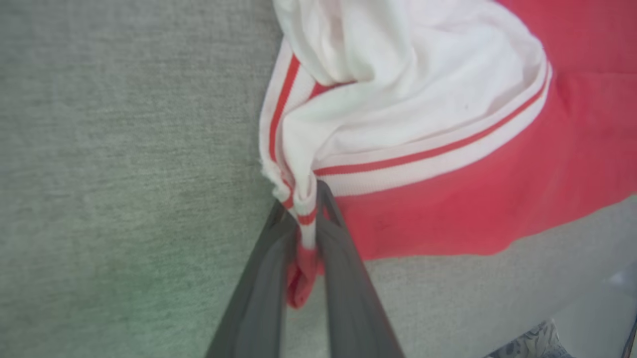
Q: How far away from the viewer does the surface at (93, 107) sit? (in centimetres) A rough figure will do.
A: 8 cm
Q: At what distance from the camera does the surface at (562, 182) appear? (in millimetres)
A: 148 mm
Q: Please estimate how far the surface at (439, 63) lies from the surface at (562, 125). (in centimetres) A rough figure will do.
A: 11 cm
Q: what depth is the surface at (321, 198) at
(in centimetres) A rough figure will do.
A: 9 cm
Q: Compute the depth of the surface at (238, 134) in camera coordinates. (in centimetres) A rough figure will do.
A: 9 cm
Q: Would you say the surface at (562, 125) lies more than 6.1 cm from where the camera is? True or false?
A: true
